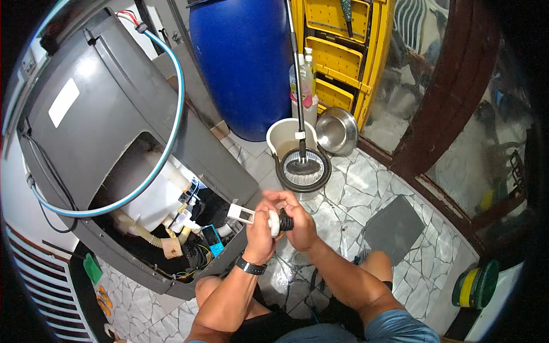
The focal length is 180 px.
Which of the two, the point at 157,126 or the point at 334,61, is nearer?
the point at 157,126

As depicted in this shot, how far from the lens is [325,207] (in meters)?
0.897

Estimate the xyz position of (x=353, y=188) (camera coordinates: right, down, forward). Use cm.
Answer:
(47.8, 11.3, 92.6)

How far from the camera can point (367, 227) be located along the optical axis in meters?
0.798

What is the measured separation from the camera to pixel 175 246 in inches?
18.69

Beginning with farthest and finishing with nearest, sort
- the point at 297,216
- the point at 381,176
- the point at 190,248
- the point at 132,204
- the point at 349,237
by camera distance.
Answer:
the point at 381,176 → the point at 349,237 → the point at 190,248 → the point at 132,204 → the point at 297,216

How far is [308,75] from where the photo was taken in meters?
0.753

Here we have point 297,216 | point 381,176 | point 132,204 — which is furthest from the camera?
point 381,176

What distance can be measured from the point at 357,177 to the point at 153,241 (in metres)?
1.051

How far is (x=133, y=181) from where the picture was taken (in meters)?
0.385

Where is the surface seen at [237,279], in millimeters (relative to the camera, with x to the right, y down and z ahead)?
(-64, 223, 301)

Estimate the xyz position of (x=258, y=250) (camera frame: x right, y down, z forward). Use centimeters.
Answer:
(-2.2, 15.5, 31.1)

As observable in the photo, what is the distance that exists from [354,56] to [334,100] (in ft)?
1.060

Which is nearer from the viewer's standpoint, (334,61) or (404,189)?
(334,61)

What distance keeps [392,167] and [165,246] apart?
1.249 metres

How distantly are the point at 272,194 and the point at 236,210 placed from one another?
84 mm

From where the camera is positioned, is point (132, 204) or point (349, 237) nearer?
point (132, 204)

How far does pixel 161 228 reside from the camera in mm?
535

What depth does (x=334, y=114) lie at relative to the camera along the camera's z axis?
37.11 inches

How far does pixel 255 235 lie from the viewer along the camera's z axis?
12.41 inches

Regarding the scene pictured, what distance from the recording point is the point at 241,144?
1193 millimetres

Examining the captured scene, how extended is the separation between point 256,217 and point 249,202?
174 millimetres

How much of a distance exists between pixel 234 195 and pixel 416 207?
3.538 ft
